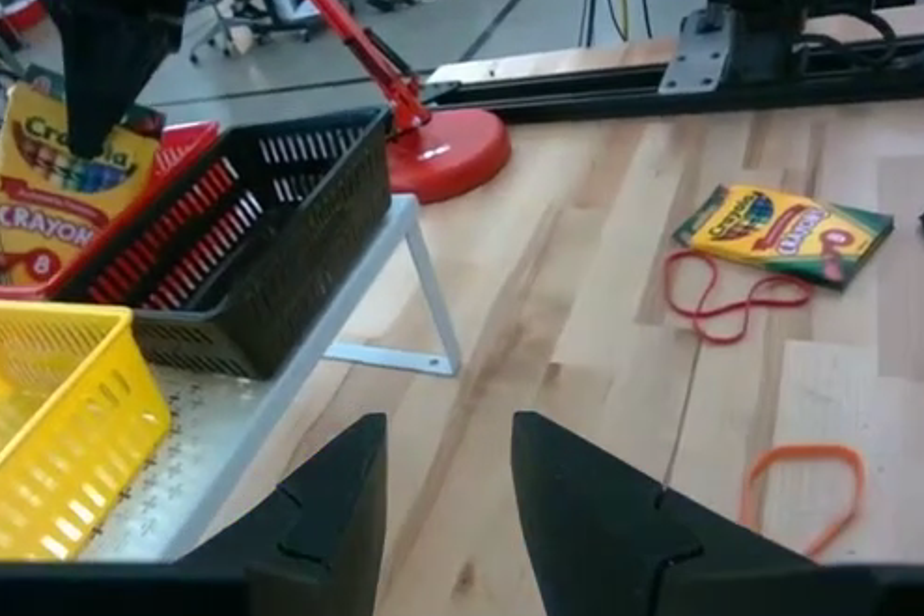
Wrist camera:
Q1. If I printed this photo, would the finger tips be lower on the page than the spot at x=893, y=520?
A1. No.

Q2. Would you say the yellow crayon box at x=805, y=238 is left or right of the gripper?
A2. right

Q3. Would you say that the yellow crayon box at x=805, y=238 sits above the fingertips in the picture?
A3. Yes.

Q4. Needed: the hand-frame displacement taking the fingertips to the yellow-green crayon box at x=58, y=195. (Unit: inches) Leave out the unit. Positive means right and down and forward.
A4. (-7.3, -0.6, 8.6)

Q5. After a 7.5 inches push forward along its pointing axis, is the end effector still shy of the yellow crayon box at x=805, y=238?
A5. Yes.

